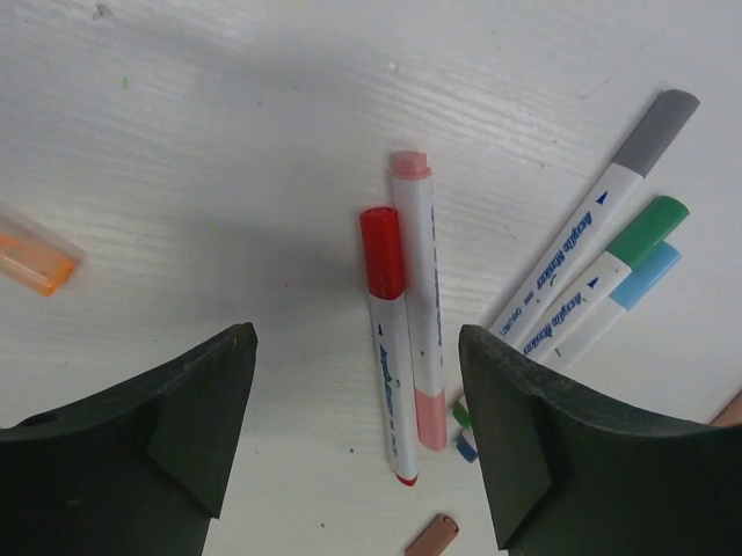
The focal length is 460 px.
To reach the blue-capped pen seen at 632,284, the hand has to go right.
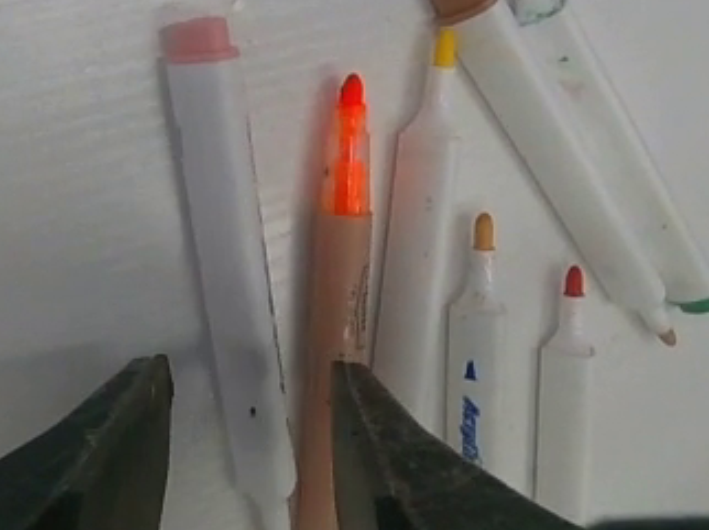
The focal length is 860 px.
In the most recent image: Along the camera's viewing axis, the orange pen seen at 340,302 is 17.0 cm out.
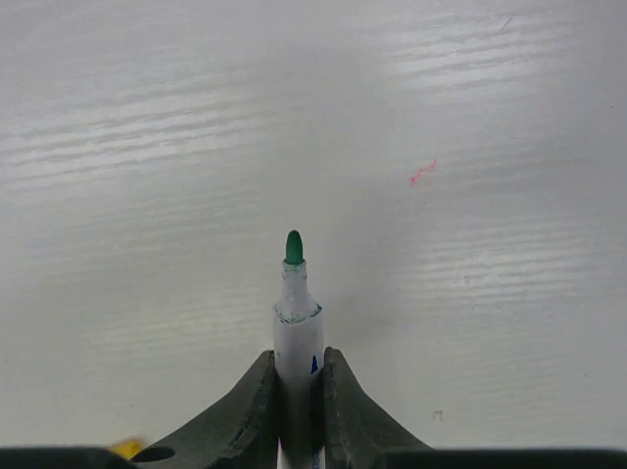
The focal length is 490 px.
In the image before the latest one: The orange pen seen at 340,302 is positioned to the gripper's right.
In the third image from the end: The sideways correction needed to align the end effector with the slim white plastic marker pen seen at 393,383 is 1.4 cm right.
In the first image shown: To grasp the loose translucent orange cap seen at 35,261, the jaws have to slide left.
